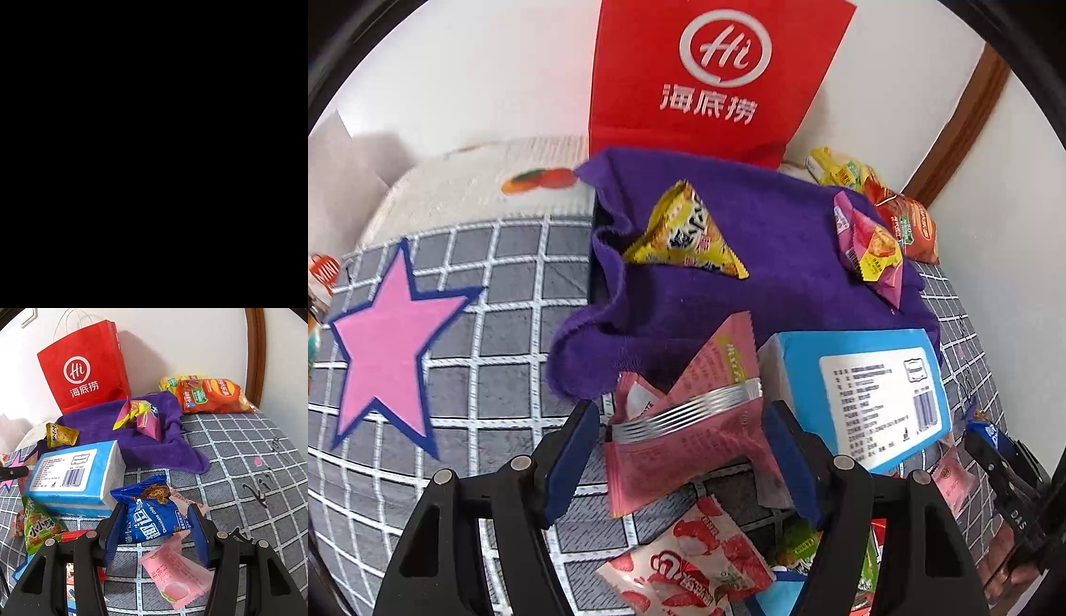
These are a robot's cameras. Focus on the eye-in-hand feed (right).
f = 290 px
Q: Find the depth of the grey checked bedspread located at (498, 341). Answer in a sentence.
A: From where the picture was taken, the grey checked bedspread located at (498, 341) is about 15.7 centimeters away.
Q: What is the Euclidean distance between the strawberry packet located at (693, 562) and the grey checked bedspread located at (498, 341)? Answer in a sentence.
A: From the strawberry packet located at (693, 562) to the grey checked bedspread located at (498, 341) it is 16.8 centimeters.
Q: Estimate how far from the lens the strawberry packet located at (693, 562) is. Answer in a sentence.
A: The estimated depth of the strawberry packet located at (693, 562) from the camera is 10.9 centimeters.
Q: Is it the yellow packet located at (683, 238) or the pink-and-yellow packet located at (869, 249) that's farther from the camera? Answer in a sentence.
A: Comparing how far the yellow packet located at (683, 238) and the pink-and-yellow packet located at (869, 249) are from the camera, the farther is the pink-and-yellow packet.
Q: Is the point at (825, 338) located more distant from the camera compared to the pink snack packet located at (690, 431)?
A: yes
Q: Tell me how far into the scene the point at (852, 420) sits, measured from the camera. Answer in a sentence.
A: In this image, the depth of the point at (852, 420) is roughly 12.1 centimeters.
